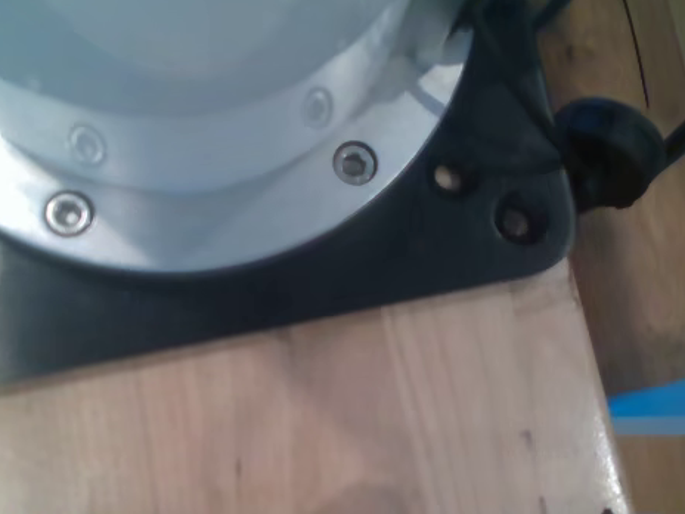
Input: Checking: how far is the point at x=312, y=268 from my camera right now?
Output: Looks like 6.5 inches.
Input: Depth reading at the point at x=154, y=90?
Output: Close to 3.8 inches.
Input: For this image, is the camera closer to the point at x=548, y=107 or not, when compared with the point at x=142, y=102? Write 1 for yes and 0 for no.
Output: 0
